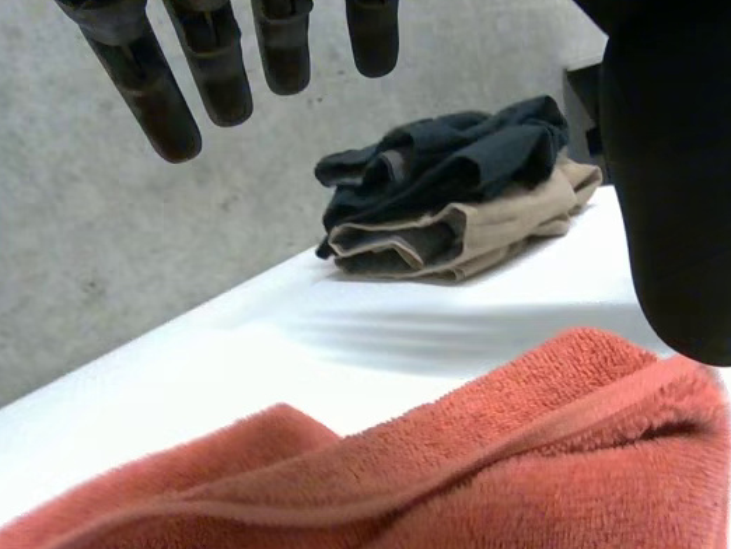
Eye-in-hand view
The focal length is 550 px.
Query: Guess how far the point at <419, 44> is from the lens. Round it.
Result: About 107 centimeters from the camera.
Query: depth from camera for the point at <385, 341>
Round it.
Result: Depth: 41 centimeters.
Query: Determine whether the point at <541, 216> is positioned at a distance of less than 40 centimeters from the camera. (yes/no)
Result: No
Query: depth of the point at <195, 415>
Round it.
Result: Close to 38 centimeters.
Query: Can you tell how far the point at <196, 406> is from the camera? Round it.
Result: That's 40 centimeters.
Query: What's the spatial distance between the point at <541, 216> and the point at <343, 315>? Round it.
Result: ~19 centimeters
